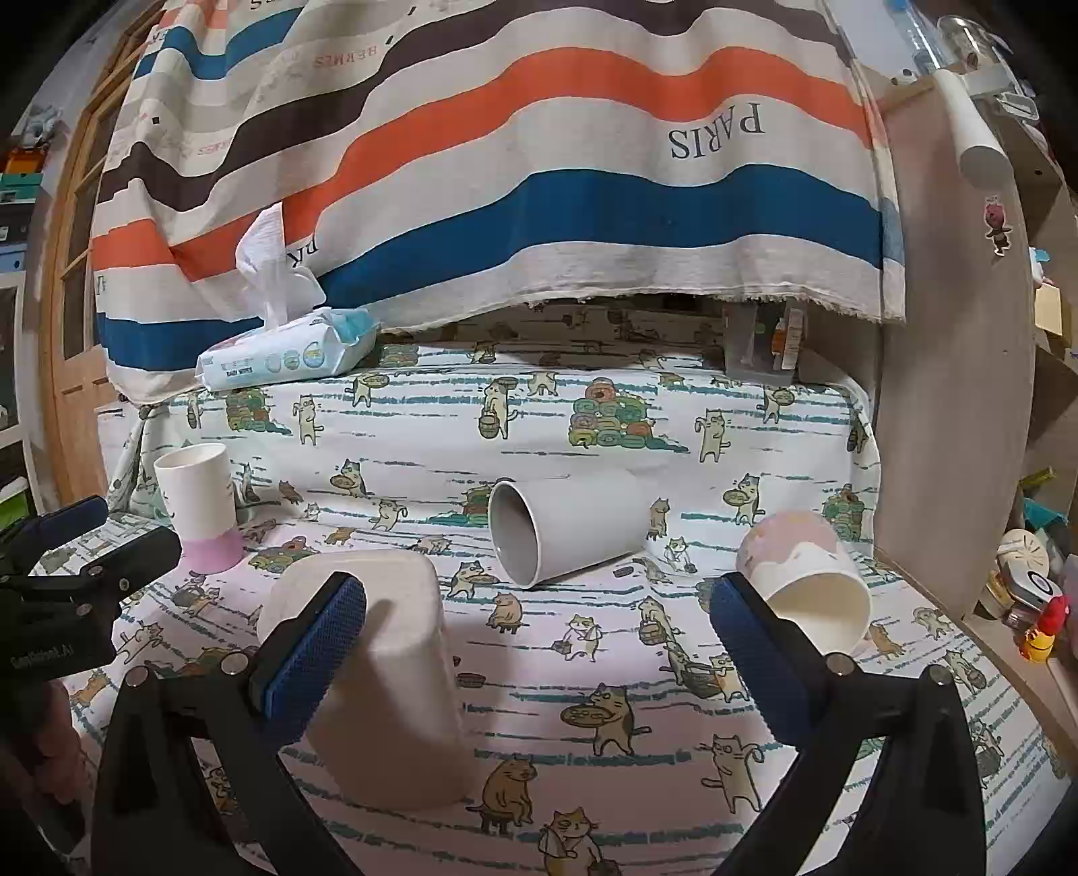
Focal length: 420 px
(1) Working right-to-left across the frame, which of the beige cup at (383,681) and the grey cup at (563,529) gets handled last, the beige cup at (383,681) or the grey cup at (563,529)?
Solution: The beige cup.
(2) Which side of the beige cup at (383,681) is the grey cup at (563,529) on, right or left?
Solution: Right.
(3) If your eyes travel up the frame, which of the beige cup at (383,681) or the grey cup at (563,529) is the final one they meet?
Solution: The grey cup.
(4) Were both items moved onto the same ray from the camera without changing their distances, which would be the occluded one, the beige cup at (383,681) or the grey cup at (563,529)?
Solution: The grey cup.
